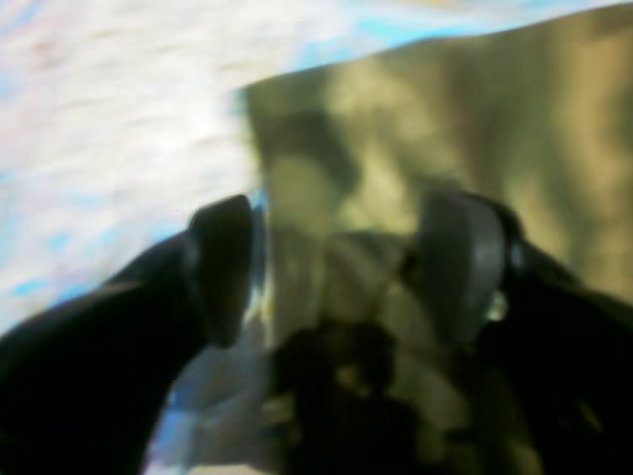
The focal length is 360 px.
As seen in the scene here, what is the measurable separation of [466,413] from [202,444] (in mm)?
87

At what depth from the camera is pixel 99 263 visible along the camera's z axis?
0.13 m

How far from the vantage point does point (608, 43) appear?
11.1cm

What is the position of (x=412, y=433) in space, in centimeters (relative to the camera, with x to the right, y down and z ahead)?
(3.0, 6.2, 10.9)

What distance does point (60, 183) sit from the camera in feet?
0.46

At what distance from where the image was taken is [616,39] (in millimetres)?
110

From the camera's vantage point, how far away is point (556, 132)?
0.11m

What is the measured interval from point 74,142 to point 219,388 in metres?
0.10

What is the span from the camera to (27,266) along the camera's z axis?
140mm

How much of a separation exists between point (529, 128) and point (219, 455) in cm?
15.2

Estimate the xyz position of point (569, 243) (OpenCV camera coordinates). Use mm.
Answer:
(80, 2, 105)

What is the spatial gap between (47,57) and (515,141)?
174 millimetres

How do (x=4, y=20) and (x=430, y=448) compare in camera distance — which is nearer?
(x=430, y=448)

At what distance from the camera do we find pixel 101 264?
0.440 ft

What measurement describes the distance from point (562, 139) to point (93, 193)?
0.17 meters

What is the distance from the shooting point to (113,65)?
0.14 meters

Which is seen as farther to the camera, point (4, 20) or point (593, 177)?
point (4, 20)

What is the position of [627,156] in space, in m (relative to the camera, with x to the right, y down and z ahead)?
(0.102, -0.027, 0.107)

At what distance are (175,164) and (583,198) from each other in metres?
0.14

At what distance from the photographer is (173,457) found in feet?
0.41
